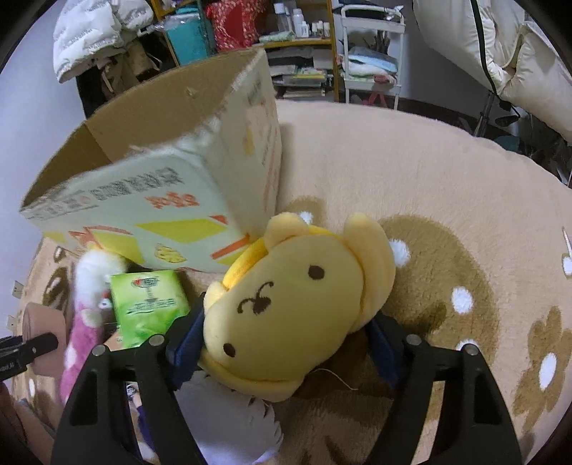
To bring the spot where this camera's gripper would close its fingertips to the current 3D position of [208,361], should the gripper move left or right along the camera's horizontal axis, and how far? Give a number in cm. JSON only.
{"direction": "left", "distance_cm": 3.4}

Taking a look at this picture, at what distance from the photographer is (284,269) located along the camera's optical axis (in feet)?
0.27

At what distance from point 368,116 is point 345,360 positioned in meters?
0.28

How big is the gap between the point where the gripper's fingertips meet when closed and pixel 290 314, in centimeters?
5.5

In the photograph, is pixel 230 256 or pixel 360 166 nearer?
pixel 230 256

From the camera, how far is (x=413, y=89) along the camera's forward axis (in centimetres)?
81.9

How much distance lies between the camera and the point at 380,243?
3.48 inches

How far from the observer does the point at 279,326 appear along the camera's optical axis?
0.244 feet

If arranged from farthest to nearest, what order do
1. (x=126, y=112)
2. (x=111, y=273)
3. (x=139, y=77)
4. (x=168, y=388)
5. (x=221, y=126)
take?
(x=139, y=77) > (x=126, y=112) > (x=111, y=273) > (x=221, y=126) > (x=168, y=388)

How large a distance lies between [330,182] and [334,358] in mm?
142

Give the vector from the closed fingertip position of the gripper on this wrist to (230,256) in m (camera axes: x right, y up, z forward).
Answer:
(-0.034, 0.025, 0.003)

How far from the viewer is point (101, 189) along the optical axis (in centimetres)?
7.4

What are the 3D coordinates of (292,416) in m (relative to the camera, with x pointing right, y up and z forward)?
(0.005, -0.108, 0.101)

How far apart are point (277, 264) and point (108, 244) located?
0.449ft

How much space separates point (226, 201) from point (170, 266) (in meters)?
0.10

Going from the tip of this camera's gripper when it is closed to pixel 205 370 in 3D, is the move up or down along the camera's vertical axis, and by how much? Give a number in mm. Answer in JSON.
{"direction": "down", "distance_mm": 22}

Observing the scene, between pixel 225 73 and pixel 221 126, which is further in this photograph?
pixel 225 73

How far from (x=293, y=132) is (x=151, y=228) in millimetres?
198

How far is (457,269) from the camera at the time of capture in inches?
5.03

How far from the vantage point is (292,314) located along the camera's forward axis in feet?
0.25

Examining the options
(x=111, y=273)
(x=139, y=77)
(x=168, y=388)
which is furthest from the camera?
(x=139, y=77)

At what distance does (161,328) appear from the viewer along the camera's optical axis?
11.0 centimetres

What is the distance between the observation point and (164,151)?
6.1cm

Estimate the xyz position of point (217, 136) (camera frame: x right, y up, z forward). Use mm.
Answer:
(-23, 35, 68)

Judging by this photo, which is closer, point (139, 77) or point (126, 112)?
point (126, 112)

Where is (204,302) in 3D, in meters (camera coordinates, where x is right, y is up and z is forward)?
(-0.038, -0.030, 0.096)

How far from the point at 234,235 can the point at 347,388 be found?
0.366 ft
